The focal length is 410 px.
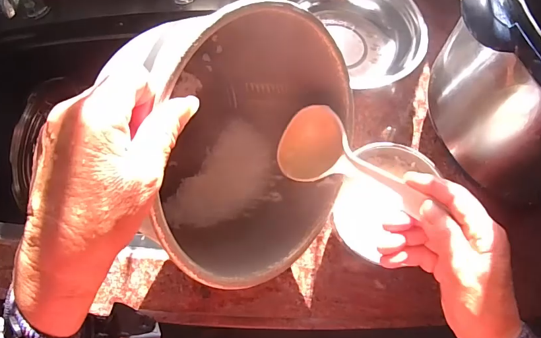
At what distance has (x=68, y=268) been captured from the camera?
178 mm

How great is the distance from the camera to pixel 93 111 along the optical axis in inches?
7.28

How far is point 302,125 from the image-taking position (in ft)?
1.299

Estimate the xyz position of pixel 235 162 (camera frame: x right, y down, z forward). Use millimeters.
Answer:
(-40, -8, 469)

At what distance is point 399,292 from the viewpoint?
0.454m

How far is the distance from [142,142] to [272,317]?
29.5 centimetres

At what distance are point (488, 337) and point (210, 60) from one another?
1.268 ft

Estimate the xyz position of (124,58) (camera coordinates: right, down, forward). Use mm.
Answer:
(-121, -92, 312)

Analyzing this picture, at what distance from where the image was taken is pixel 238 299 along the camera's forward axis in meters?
0.444

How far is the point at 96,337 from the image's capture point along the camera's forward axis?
0.202 m

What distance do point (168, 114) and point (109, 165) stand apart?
0.057 metres

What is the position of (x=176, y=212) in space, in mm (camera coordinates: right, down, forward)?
(-104, 46, 438)

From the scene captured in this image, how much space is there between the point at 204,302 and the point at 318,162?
0.669 feet

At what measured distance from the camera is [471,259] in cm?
25.7

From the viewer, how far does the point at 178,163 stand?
44.5cm

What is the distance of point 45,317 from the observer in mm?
179
